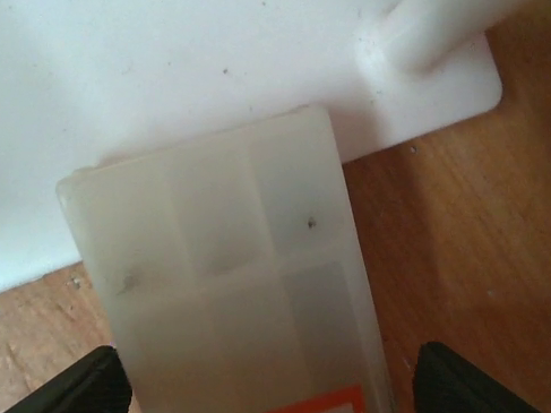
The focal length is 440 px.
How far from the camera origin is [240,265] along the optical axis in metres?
0.078

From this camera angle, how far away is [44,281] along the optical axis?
0.340ft

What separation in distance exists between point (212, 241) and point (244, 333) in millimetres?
19

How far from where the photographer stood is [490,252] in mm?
117

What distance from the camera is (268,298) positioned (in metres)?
0.080

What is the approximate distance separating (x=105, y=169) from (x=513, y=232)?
0.339ft

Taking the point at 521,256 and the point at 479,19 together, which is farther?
the point at 521,256

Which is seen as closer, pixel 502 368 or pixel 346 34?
pixel 346 34

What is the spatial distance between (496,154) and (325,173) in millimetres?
64

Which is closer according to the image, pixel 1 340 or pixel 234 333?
pixel 234 333

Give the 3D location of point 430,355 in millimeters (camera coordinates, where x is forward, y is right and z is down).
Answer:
(86, 31, 29)

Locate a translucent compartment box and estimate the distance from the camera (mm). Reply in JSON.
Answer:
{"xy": [240, 283], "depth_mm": 79}

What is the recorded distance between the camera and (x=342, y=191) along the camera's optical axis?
0.259ft

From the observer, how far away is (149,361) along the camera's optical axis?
0.079 meters

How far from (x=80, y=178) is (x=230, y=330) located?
0.037 metres

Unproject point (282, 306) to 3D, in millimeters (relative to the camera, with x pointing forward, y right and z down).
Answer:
(81, 1, 18)

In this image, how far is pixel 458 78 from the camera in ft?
0.322

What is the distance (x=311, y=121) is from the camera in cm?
7.6
